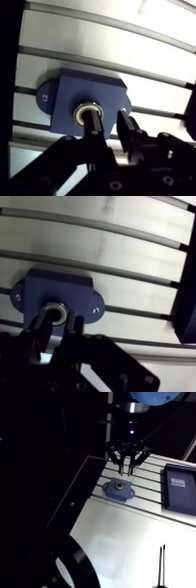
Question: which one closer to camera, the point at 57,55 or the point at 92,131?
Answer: The point at 92,131

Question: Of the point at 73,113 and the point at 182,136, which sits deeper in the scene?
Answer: The point at 182,136

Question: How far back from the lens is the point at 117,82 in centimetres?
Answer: 22.9 centimeters

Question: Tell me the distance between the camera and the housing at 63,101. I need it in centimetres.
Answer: 21.6 centimeters

